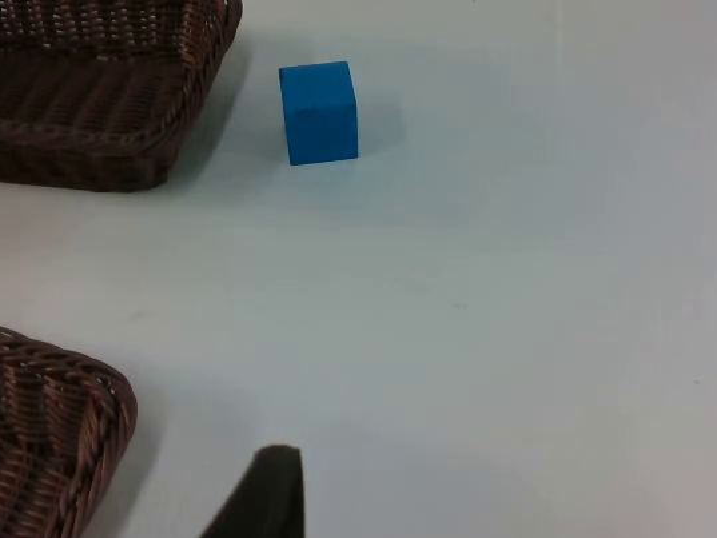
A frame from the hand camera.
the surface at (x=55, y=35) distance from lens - 648 mm
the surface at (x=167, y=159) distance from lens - 541 mm
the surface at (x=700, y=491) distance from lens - 413 mm
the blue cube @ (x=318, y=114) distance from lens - 550 mm
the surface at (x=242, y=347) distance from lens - 477 mm
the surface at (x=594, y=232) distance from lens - 531 mm
